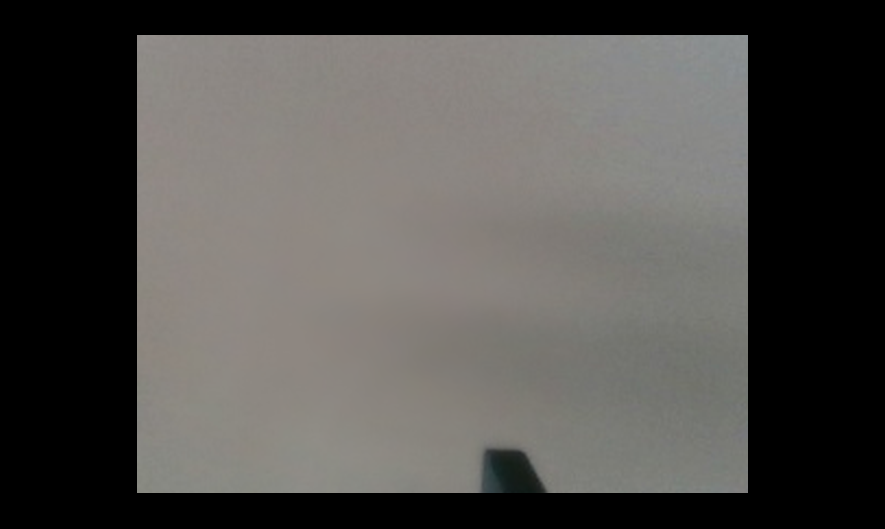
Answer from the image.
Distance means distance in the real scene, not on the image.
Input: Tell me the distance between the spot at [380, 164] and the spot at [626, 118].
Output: 0.168 meters
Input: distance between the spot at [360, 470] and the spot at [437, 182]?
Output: 0.229 meters
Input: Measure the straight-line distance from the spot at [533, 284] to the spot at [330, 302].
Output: 0.144 meters
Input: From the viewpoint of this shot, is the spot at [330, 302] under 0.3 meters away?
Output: no
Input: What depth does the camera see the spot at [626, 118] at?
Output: 0.589 meters
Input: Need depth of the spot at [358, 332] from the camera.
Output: 0.618 meters
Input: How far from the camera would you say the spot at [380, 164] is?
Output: 0.577 meters
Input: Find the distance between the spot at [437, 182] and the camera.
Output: 0.587 meters
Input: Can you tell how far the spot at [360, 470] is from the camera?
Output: 0.655 meters
